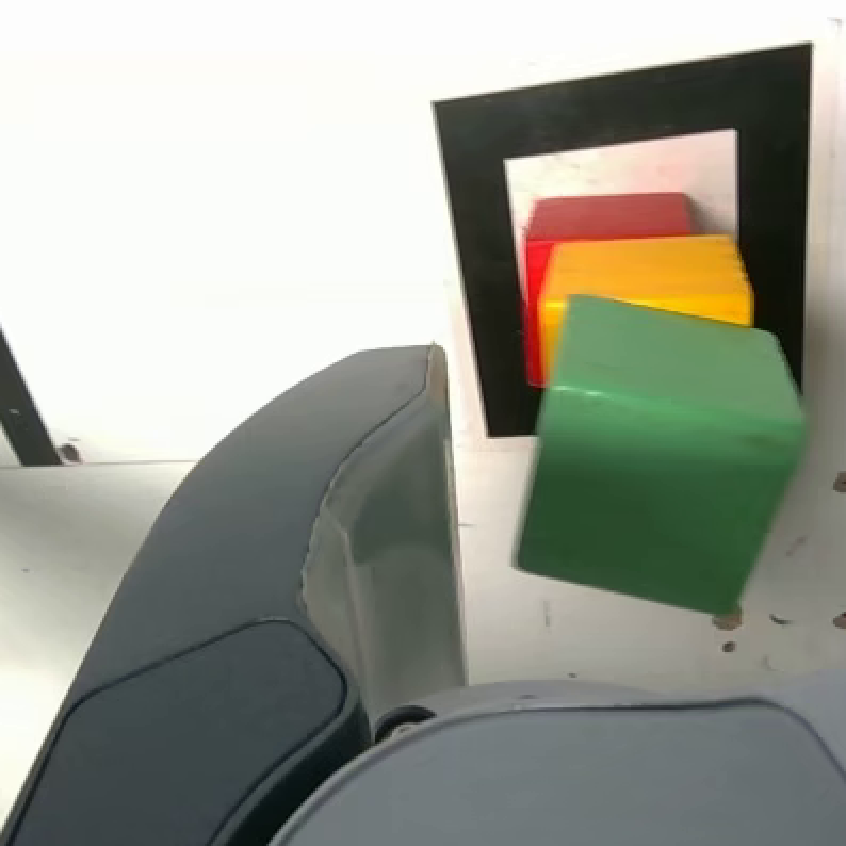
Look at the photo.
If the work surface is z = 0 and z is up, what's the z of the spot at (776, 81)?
0.0 cm.
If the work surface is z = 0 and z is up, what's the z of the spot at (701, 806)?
20.0 cm.
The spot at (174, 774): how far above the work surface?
20.0 cm.
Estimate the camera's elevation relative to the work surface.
23.7 cm.
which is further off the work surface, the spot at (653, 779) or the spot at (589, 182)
The spot at (653, 779).
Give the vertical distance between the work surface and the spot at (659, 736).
19.5 cm.
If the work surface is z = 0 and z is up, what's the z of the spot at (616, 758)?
19.7 cm.
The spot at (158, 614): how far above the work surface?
18.5 cm.
